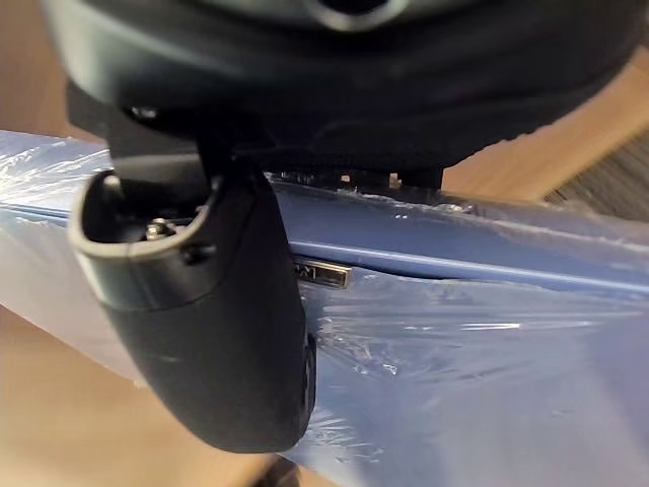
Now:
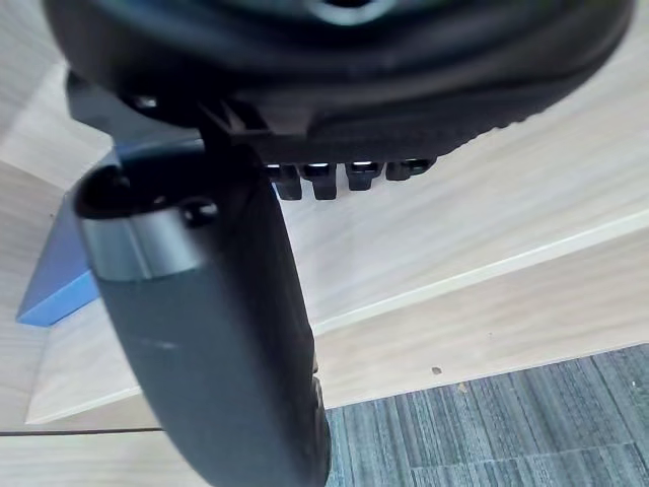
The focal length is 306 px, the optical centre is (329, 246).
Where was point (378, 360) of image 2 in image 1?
hidden
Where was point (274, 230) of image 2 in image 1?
on the gripper
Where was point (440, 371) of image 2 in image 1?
hidden
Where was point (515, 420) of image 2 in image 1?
hidden
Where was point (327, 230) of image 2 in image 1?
hidden
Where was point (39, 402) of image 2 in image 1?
hidden
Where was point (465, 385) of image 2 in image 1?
hidden
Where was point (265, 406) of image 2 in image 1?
on the gripper
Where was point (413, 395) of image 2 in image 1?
hidden
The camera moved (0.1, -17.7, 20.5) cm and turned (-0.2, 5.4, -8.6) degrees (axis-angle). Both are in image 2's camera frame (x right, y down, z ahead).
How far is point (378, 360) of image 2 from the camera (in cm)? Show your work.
Match in image 1: hidden, so can't triangulate
Depth by eye ~ 54.6 cm
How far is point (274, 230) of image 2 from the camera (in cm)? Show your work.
Match in image 1: it moves with the camera, so can't triangulate
Depth by eye ~ 6.2 cm
